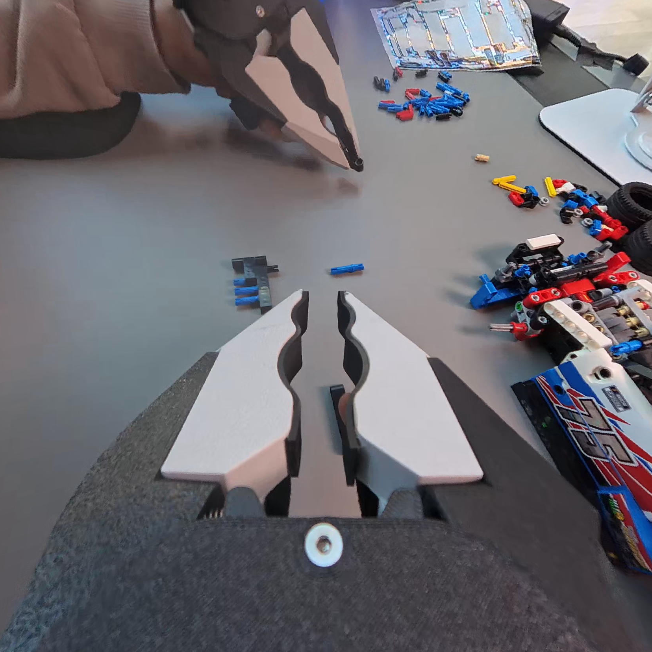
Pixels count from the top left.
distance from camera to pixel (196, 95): 32.3 centimetres.
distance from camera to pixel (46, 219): 23.8 centimetres.
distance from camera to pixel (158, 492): 6.1 centimetres.
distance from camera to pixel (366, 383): 8.5 centimetres.
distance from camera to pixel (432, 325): 22.0 centimetres.
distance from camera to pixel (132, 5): 22.5 centimetres.
